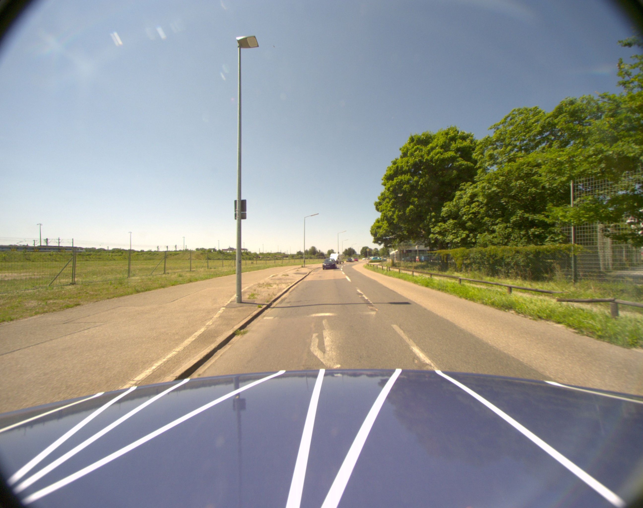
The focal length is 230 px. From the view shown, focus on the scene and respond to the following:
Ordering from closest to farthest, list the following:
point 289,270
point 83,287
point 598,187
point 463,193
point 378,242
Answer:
1. point 83,287
2. point 598,187
3. point 463,193
4. point 289,270
5. point 378,242

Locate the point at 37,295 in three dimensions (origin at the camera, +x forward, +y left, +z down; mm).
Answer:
(9129, 11534, 1560)

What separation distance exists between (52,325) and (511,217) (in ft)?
67.6

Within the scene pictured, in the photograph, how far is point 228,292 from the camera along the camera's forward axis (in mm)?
10433

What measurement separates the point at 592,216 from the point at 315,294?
36.1ft

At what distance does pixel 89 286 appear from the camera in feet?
39.0

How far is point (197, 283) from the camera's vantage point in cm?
1321

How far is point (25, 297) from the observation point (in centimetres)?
871

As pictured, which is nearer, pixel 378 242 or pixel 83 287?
pixel 83 287

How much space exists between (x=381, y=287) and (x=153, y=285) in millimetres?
11477

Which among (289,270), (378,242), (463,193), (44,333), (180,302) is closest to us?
(44,333)

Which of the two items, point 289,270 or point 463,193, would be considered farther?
point 289,270

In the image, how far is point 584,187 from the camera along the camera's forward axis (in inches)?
495

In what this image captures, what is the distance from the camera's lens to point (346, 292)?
10.0 meters

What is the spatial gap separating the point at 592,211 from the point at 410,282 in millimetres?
7343

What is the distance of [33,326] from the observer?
529 cm

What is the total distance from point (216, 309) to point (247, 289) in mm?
4321

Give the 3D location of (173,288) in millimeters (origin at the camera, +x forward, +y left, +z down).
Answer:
(10979, 7254, 1565)

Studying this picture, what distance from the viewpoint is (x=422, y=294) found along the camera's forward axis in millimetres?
9122

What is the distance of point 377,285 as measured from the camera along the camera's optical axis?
12.0 m

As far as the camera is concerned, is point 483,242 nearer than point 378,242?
Yes

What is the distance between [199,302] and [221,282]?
655 cm

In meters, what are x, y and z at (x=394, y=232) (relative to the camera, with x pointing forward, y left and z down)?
(27.15, -8.61, -2.83)
